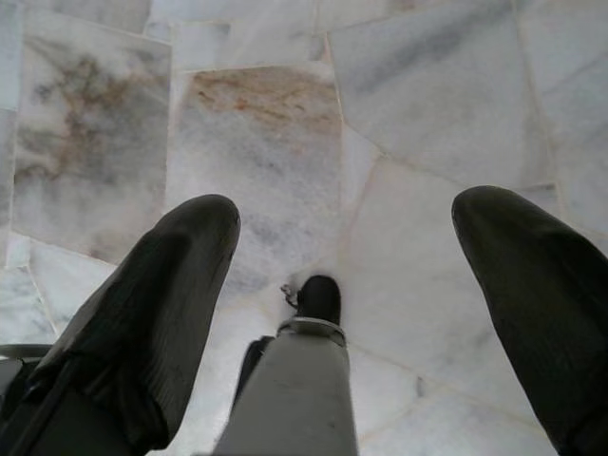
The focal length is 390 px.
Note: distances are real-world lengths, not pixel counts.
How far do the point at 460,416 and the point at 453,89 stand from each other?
54.7 centimetres

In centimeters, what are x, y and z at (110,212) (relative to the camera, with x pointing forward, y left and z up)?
(70.3, 35.9, 2.3)

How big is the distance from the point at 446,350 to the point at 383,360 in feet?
0.343

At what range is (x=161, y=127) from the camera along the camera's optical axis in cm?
70.0

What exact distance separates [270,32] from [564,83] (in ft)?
1.671

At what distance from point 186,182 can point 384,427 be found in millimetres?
547

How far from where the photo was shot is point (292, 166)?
2.203 feet

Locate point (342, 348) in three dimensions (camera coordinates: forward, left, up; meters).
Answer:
(0.370, -0.037, -0.120)

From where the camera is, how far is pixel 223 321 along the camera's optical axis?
2.194ft

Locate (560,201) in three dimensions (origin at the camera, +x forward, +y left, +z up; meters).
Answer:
(0.622, -0.421, 0.037)

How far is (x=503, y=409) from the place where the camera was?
0.619 meters

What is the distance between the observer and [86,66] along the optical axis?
721mm

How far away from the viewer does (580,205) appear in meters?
0.619

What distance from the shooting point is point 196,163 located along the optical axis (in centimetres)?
69.0

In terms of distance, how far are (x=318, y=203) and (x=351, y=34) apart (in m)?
0.304

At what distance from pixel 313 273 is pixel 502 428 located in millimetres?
398

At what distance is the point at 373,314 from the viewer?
0.647m

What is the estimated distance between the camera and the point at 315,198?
0.665 metres
